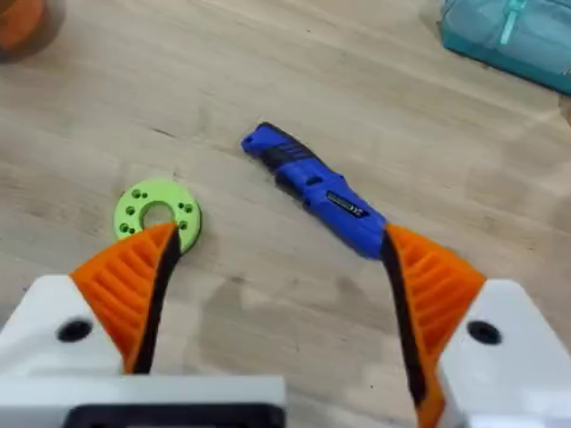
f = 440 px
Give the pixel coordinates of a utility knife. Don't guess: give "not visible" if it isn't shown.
(317, 189)
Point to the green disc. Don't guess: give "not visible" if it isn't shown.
(156, 214)
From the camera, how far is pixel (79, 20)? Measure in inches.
It's about 20.0 inches away.
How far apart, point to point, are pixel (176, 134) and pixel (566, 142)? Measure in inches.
approx 19.4 inches
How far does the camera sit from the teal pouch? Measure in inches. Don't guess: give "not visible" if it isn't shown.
I'd say 20.8 inches.
